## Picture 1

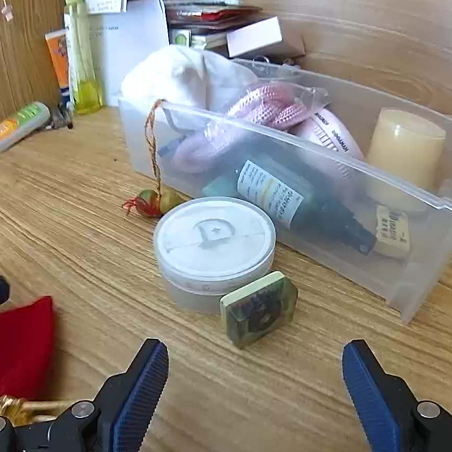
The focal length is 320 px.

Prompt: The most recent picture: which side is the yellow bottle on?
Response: left

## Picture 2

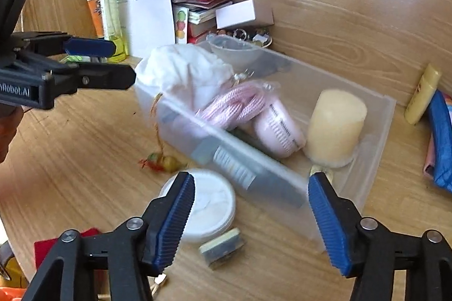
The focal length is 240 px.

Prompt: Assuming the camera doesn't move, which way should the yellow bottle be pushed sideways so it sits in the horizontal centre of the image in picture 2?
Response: left

